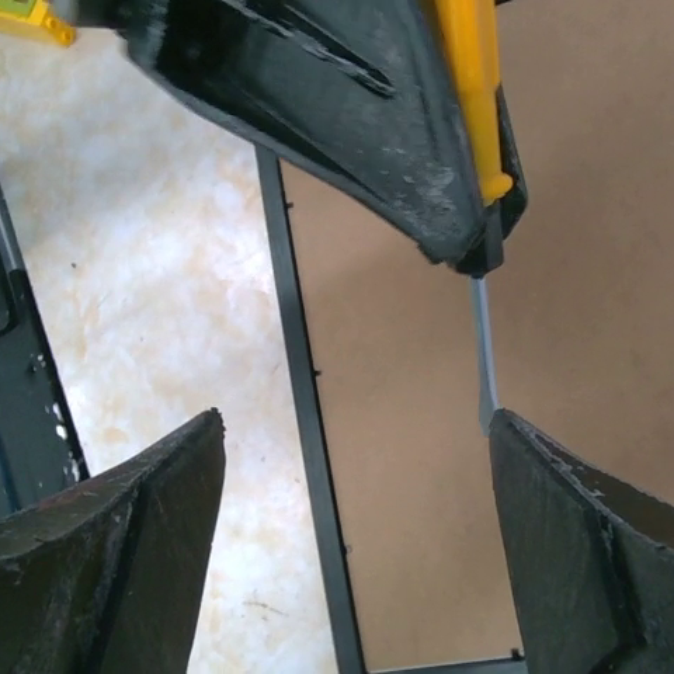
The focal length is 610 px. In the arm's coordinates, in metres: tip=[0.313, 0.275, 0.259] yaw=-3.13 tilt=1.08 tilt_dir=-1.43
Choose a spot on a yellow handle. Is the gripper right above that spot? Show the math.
Yellow handle: pixel (471, 34)
Spot straight below the gripper: (456, 448)
Gap right in the picture ≈ 0.033 m
Gap up in the picture ≈ 0.073 m
Picture right, in the arm's axes = (cos(yaw), sin(yaw)) = (cos(-3.13), sin(-3.13)) = (-1.000, -0.012)
Picture up, in the arm's axes = (-sin(yaw), cos(yaw)) = (0.012, -1.000)
Move = gap right · picture right + gap up · picture up = 0.033 · (-1.000, -0.012) + 0.073 · (0.012, -1.000) = (-0.032, -0.073) m
New position = tip + move = (0.313, 0.275) + (-0.032, -0.073) = (0.281, 0.202) m
Distance to move = √((-0.032)² + (-0.073)²) = 0.080 m
Lined up (within 0.02 m)? 0.080 ≥ 0.02, so no
